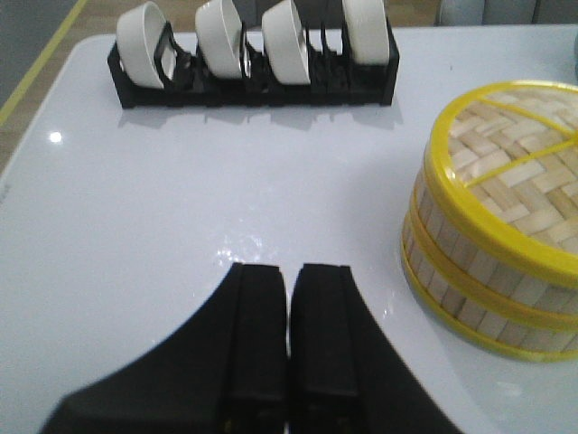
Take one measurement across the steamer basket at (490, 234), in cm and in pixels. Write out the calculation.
Real span ≈ 24.2 cm
Edge pixels: (489, 86), (489, 347)
Span in the image = 347 − 86 = 261 px
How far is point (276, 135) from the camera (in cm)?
62.4
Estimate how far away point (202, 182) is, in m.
0.560
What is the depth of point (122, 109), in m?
0.665
